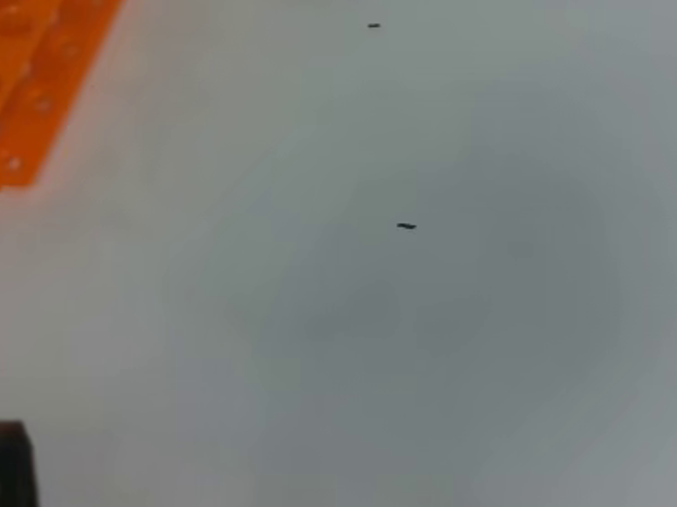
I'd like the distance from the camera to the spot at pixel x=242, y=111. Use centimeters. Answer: I'd estimate 48 cm.
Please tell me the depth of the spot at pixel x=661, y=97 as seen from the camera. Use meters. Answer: It's roughly 0.47 m from the lens.
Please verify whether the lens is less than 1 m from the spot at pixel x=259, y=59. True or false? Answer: True
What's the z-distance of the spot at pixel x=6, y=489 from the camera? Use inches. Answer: Its depth is about 4 in.
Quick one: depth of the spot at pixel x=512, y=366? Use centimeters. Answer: 40 cm from the camera.
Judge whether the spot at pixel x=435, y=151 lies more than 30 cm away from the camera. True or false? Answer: True
